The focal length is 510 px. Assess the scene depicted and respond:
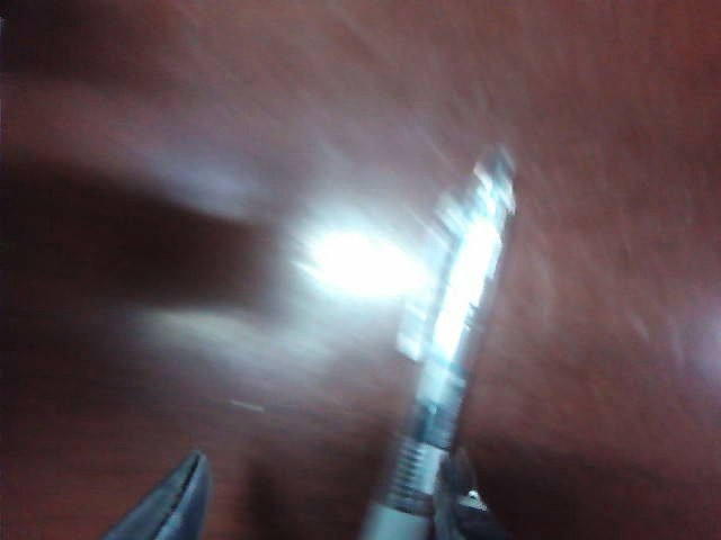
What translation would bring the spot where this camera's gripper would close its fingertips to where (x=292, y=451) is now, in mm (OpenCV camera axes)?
(-9, 6, 26)

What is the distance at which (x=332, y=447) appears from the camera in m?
0.121

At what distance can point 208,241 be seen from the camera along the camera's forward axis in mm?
135

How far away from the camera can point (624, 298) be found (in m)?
0.122

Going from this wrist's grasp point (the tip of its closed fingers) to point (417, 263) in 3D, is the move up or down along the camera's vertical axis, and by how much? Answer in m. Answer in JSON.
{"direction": "up", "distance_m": 0.038}

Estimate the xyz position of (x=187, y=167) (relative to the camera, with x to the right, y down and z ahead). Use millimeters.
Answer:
(-49, -28, 140)

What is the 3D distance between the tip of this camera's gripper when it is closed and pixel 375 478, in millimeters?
28

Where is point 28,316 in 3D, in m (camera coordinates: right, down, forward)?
(-0.089, 0.013, 0.135)

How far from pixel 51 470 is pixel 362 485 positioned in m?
0.077

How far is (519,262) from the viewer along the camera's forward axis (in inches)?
4.97

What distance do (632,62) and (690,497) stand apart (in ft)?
0.350

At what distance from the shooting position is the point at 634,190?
0.417ft

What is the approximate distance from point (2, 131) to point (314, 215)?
0.095m

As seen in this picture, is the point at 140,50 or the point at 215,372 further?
the point at 140,50

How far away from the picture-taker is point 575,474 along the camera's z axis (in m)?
0.116

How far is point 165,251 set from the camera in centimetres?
13.5

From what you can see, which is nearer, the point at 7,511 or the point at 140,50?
the point at 7,511

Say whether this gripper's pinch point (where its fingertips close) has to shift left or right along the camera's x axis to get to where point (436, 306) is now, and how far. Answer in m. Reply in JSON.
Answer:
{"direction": "right", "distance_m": 0.026}

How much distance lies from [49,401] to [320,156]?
93 mm

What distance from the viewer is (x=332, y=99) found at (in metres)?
0.140

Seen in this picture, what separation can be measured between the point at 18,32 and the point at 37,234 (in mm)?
65

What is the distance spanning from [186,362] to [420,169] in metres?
0.077

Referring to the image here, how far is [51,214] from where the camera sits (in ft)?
0.461

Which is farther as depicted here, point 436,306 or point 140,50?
point 140,50

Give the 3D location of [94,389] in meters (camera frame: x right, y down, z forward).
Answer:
(-0.069, 0.031, 0.129)
